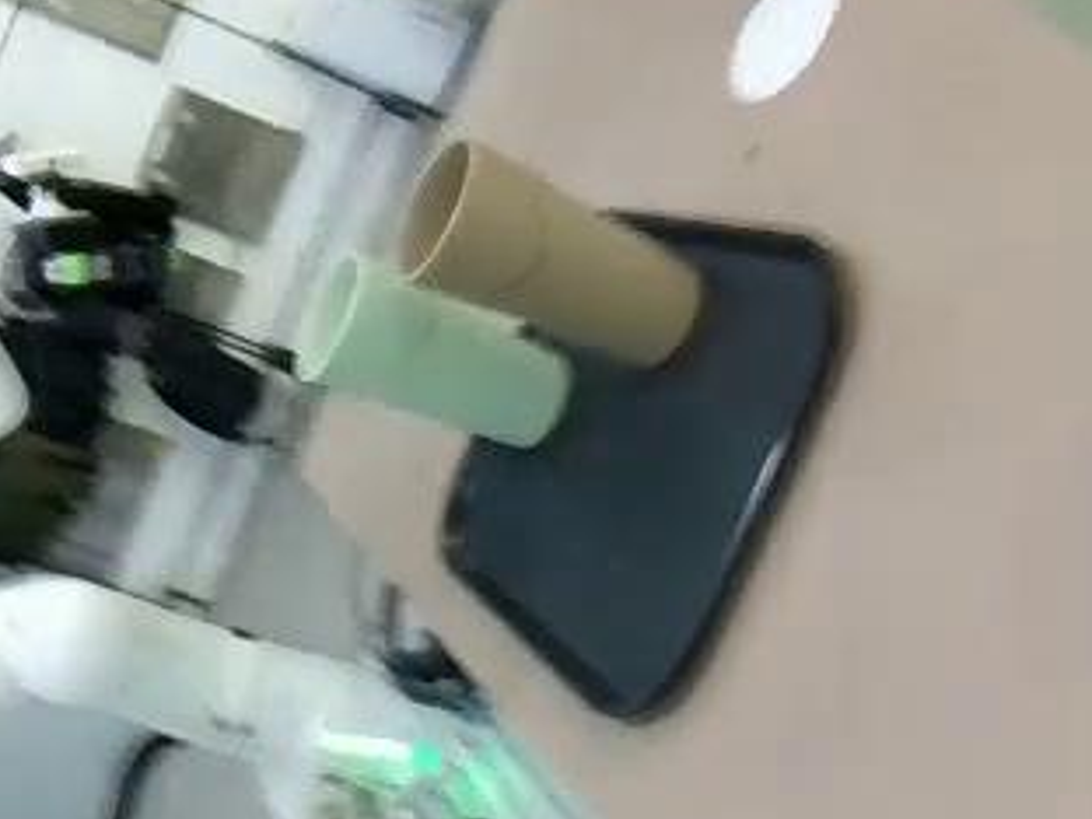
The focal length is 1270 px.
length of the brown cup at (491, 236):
0.173 m.
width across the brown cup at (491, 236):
0.068 m.
